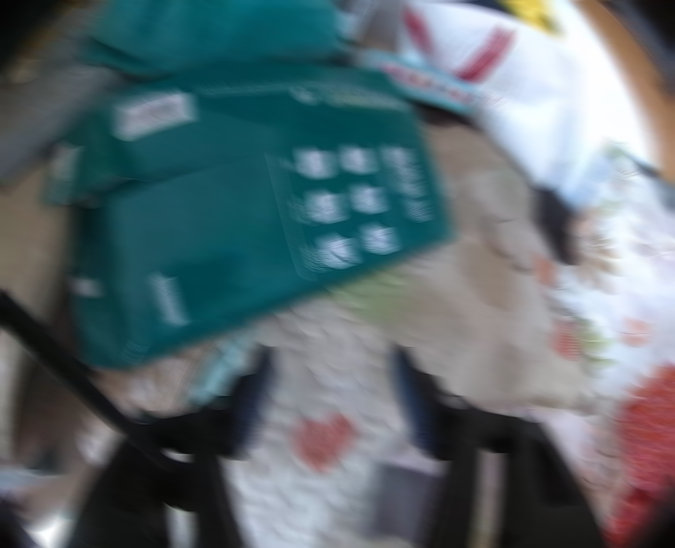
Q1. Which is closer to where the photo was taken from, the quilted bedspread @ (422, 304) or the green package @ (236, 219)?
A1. The green package

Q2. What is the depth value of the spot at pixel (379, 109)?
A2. 201mm

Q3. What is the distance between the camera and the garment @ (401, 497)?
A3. 142mm

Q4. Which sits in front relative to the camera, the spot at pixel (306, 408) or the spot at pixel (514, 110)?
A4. The spot at pixel (306, 408)

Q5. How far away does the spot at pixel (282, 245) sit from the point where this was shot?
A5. 164mm

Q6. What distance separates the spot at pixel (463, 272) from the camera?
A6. 263mm

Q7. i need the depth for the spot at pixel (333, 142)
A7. 179mm

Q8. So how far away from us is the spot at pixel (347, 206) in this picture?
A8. 185mm

